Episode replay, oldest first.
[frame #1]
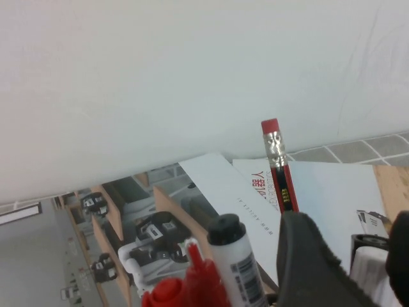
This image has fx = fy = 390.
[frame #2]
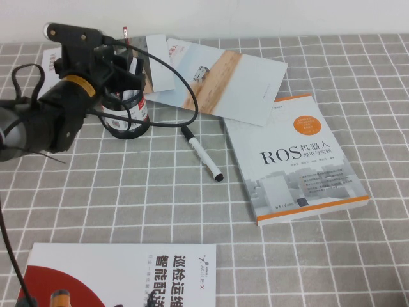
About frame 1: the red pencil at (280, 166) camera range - 16 centimetres
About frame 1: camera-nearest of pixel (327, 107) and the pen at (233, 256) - the pen at (233, 256)
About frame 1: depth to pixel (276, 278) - 27 centimetres
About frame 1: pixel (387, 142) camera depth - 48 centimetres
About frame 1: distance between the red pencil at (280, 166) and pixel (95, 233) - 23 centimetres
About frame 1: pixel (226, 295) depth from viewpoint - 16 centimetres
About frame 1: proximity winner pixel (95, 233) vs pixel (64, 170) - pixel (95, 233)
